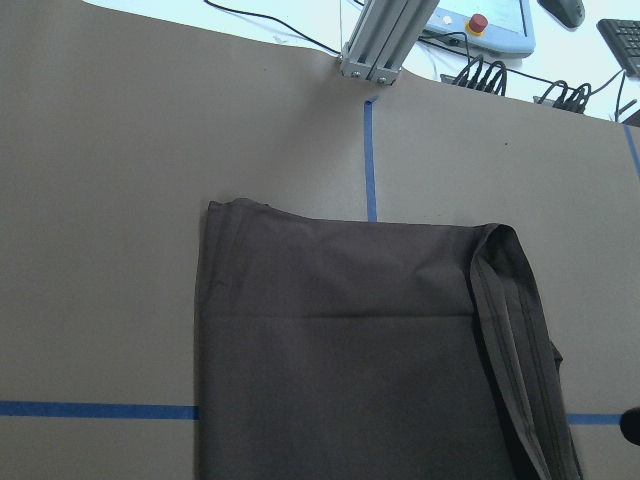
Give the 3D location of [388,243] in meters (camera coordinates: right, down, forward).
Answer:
(0.069, 0.001, 0.472)

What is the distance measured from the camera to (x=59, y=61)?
1.479ft

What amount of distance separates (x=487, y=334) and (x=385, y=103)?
11.18 inches

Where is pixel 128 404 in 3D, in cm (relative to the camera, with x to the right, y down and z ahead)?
(-14.5, 12.2, 35.0)

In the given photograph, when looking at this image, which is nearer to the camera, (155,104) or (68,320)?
(68,320)

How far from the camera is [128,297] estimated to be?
1.253 ft

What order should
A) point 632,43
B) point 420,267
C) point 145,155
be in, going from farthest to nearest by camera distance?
point 632,43 > point 420,267 > point 145,155

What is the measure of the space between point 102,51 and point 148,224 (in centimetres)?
19.8

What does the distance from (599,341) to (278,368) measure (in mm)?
349

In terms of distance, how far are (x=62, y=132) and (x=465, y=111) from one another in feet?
1.473

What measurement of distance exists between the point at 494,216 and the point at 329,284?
219 mm

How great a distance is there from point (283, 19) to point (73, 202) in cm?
45.3

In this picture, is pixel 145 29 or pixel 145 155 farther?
pixel 145 29

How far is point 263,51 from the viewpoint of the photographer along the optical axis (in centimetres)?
52.8

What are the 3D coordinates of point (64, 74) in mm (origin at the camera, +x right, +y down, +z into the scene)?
(-247, -162, 447)

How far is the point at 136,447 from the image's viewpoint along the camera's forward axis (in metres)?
0.341

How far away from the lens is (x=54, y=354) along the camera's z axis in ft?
1.149

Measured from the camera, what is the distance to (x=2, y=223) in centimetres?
37.7

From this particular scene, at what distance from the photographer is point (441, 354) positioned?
43.7 cm

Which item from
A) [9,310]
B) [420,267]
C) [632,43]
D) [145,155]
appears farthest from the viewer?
[632,43]

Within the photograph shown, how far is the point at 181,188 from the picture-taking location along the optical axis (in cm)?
43.5

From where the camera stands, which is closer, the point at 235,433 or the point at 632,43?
the point at 235,433

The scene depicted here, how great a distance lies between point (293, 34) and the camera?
0.693 m
